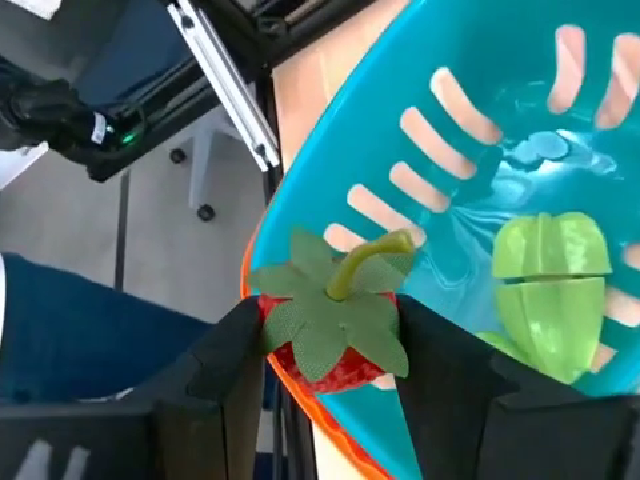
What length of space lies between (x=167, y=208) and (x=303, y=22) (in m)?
1.718

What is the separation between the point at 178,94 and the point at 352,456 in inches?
17.21

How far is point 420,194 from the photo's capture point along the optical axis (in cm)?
27.5

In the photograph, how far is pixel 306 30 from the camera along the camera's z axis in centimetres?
38.4

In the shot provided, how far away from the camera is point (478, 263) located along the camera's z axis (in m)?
0.259

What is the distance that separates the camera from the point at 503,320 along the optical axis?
0.222 metres

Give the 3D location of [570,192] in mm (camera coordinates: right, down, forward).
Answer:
(136, -26, 245)

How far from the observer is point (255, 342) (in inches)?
3.27

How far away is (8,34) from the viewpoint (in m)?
1.261

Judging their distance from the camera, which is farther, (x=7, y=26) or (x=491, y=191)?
(x=7, y=26)

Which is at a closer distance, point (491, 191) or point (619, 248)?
point (619, 248)

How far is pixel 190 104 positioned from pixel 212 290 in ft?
4.197

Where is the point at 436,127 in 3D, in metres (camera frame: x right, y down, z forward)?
(0.068, -0.066, 0.258)

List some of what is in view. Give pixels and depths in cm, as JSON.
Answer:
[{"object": "red strawberry", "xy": [332, 327], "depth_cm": 8.9}]

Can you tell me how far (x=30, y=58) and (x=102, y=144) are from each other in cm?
118.0

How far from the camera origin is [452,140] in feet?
0.878

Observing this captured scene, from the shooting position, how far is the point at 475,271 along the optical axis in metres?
0.259
